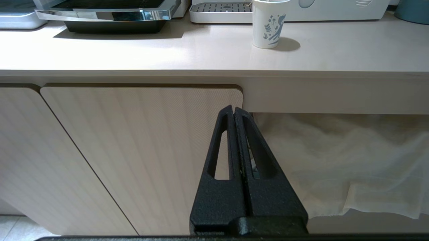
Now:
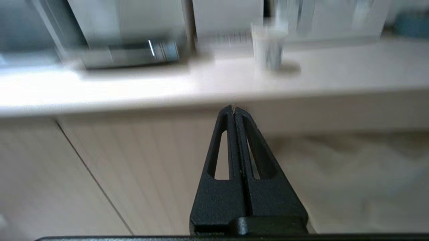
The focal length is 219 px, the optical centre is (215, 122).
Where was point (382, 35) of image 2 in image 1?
[384, 18]
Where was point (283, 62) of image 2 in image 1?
[281, 38]
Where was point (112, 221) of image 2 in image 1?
[98, 192]
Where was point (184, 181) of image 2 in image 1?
[172, 156]
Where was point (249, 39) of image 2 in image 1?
[247, 11]
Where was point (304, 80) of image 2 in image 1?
[302, 59]
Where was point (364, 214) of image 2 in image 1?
[344, 194]
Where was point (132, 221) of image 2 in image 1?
[118, 193]
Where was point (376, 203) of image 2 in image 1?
[357, 185]
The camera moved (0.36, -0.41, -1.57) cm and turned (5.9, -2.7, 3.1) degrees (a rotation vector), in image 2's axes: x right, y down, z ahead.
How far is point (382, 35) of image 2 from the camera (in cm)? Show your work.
Same point in image 1: (384, 18)
Lens distortion: small
Without the rotation = (384, 18) rotated by (-5.9, 2.7, -3.1) degrees = (388, 32)
Disparity in x = 388 − 382 = 6 px, too small to triangulate
Depth by eye ≈ 60.6 cm
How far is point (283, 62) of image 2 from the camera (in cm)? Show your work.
Same point in image 1: (281, 38)
Lens distortion: small
Without the rotation = (281, 38) rotated by (-5.9, 2.7, -3.1) degrees = (286, 58)
Disparity in y = 58 − 62 = -4 px, too small to triangulate
Depth by eye ≈ 52.1 cm
